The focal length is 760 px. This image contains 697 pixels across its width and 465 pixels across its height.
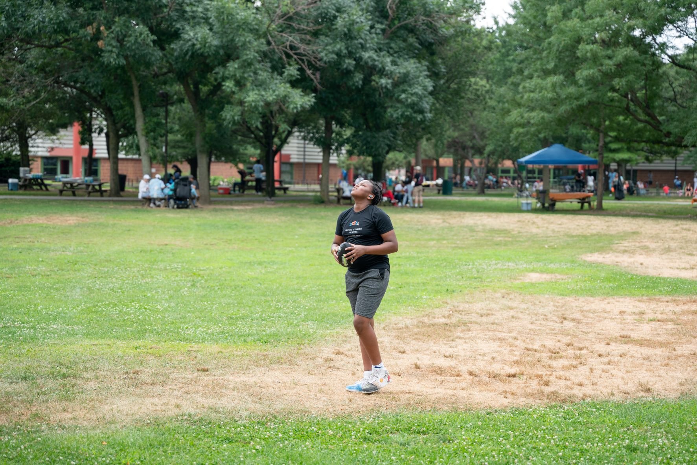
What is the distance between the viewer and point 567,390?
22.2 ft

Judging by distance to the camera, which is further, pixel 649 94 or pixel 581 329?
pixel 649 94

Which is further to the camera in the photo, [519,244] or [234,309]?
[519,244]

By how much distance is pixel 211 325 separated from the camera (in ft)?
30.8

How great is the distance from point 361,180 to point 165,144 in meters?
27.0

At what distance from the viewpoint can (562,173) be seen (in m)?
76.9

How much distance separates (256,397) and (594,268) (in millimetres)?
10733

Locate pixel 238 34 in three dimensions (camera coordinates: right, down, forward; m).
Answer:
(-4.05, -7.32, 27.98)

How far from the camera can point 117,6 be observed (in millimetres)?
28188

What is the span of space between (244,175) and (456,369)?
42187mm

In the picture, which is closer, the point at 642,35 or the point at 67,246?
the point at 67,246

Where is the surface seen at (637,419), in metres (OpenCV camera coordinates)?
(2.18, 1.41, 5.72)

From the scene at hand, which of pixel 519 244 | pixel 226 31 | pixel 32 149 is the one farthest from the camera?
pixel 32 149

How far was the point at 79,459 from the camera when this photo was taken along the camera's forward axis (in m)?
4.69

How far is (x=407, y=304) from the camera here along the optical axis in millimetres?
11180

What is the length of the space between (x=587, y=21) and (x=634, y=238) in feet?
38.6

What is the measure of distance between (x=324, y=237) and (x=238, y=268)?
6.29 m

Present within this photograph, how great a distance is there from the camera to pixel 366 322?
21.6ft

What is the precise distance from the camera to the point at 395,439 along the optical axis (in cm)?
522

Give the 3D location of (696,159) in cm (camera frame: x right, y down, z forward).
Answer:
(1771, -369, 3862)

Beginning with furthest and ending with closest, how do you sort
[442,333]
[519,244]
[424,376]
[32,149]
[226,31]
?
[32,149]
[226,31]
[519,244]
[442,333]
[424,376]

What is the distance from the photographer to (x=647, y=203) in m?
42.2

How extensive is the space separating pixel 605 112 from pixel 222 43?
1574cm
